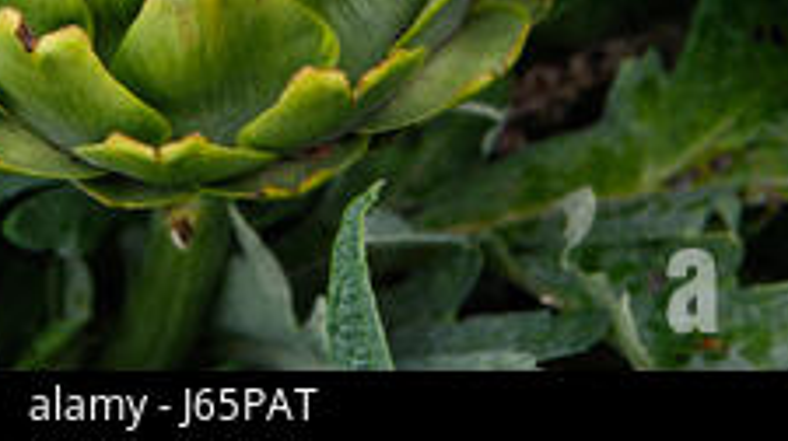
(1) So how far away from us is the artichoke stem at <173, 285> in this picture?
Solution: 47.4 cm
